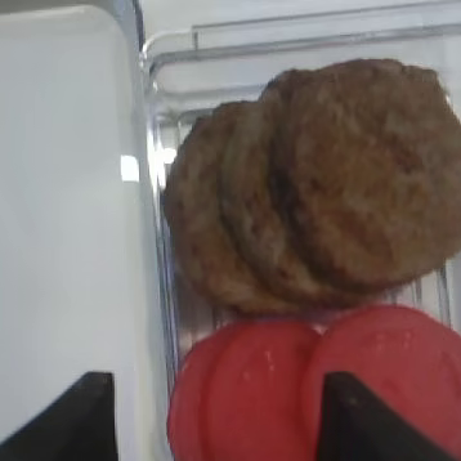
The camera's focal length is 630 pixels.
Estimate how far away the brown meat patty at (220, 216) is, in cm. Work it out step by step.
Actual size ≈ 7.0 cm
Edge pixels: (199, 122), (242, 311)
Size in the image = sqrt((242 - 199)^2 + (311 - 122)^2) = 194 px
Distance from the camera = focal length * actual size / size in the image = 630 * 7.0 / 194 = 22.7 cm
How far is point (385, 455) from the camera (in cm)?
8.5
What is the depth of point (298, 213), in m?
0.212
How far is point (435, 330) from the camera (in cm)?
25.7
